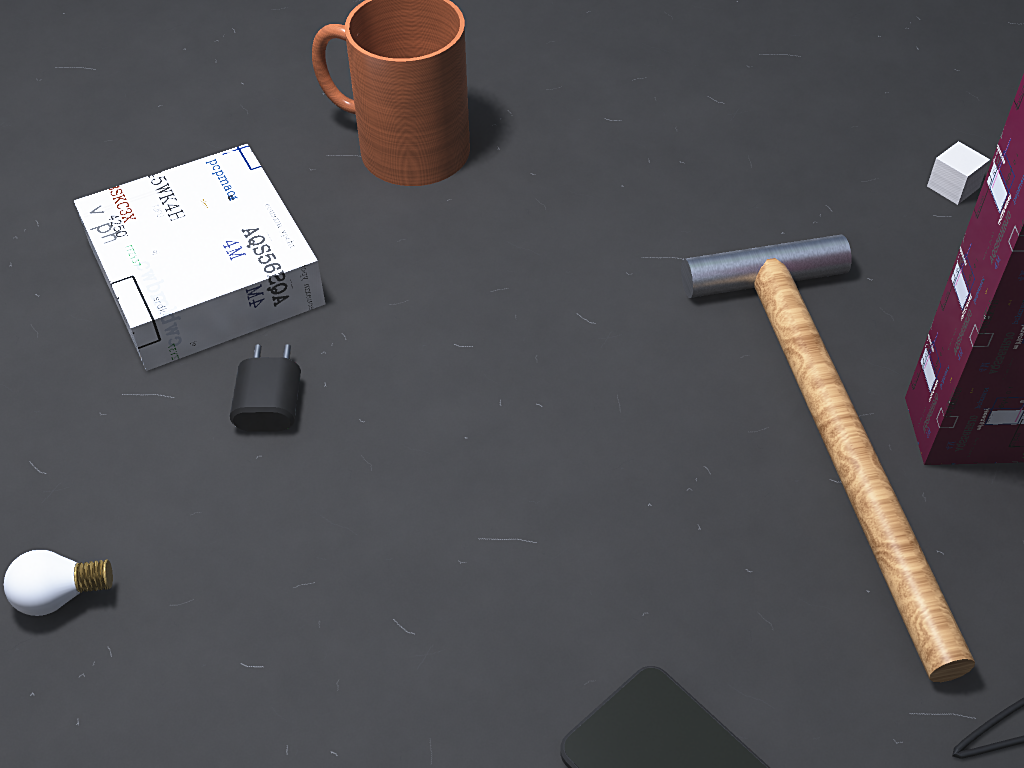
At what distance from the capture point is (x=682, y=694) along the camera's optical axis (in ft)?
2.20

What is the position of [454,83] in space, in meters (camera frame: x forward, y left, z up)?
(0.884, 0.040, 0.208)

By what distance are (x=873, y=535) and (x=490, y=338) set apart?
27.4 cm

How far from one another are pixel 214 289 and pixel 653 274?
293 millimetres

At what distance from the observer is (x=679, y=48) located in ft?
3.40

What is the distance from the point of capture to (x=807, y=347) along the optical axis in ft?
2.62

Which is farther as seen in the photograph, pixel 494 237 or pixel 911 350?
pixel 494 237

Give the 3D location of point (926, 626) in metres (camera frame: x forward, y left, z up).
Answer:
(0.677, -0.220, -0.128)

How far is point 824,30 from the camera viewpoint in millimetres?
1049

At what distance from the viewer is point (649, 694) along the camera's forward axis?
26.40 inches

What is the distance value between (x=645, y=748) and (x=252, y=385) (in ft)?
1.06

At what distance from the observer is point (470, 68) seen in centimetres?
102.1

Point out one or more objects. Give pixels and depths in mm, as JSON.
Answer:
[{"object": "bulb", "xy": [52, 581], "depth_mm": 692}, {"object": "mug", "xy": [404, 93], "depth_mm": 869}]

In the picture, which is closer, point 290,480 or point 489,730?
point 489,730

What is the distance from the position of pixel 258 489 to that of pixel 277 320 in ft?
0.44

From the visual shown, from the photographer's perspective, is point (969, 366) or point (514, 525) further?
point (514, 525)

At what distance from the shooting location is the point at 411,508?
0.76m

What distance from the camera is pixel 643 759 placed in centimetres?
64.8
